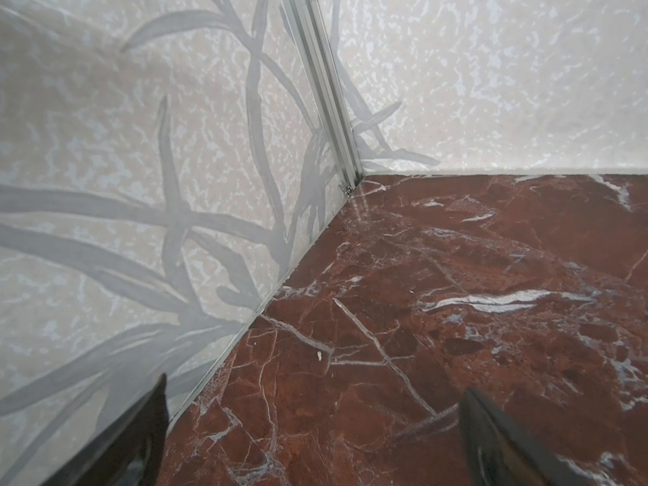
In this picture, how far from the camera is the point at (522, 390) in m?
around 0.215 metres
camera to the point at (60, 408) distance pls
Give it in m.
around 0.269 metres
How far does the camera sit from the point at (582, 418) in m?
around 0.195 metres
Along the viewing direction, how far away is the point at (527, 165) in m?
around 0.397 metres
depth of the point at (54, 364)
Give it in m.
around 0.262 metres
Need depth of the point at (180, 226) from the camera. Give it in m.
around 0.333 metres
